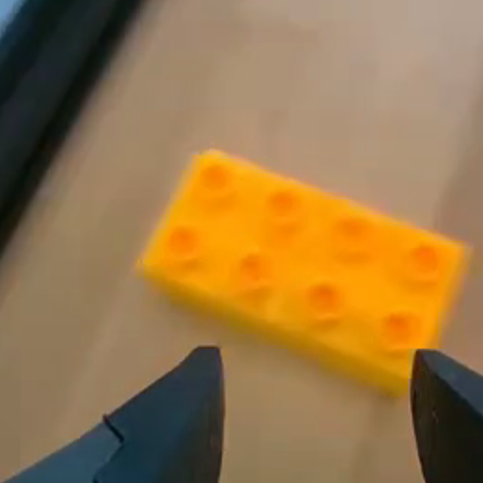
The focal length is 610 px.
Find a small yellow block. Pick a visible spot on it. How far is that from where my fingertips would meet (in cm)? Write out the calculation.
Where the fingertips would meet: pixel (320, 379), depth ~ 11.0 cm
Small yellow block: pixel (273, 254), depth ~ 13.6 cm
Forward = object depth - fingertip depth = 13.6 - 11.0 = 2.6 cm
Right of the fingertips ~ -0.8 cm
Down from the fingertips ~ -2.3 cm
Total distance = sqrt(forward**2 + right**2 + down**2) = sqrt(2.6**2 + (-0.8)**2 + (-2.3)**2) = 3.6 cm
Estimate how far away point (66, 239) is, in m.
0.160
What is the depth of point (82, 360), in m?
0.148
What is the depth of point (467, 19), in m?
0.183
